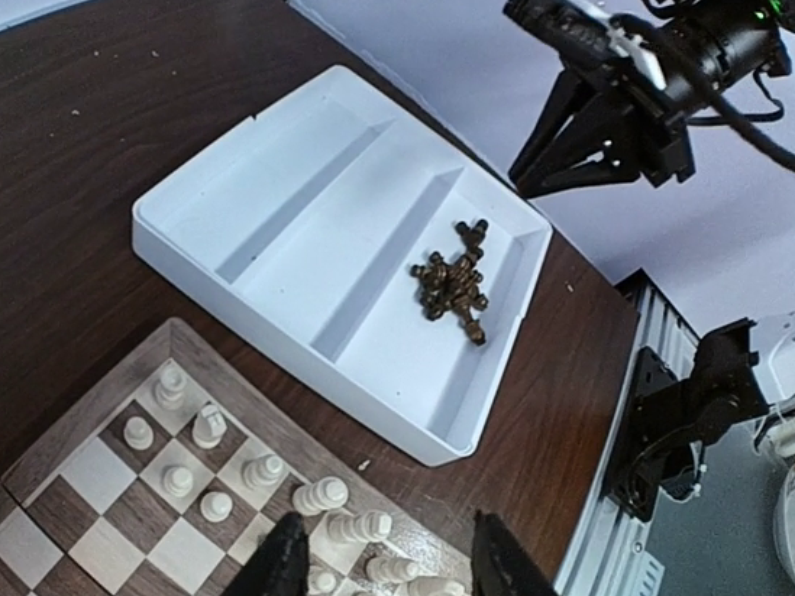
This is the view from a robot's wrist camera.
From the hand camera's perspective, the board seen at 99,518 is offset from the gripper centerline by 10.2cm down.
The estimated depth of the white tray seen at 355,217 from the camera is 40.3cm.
Relative to the end effector, the chessman seen at 449,284 falls on the right.
Projected onto the approach axis, the distance from the fingertips to the chessman seen at 449,284 comes to 30.1cm.
Lining my fingers up with the white tray takes a sideways move of 3.0cm to the left.
For the fingers to line up with the board seen at 99,518, the hand should shift 14.6cm to the left.
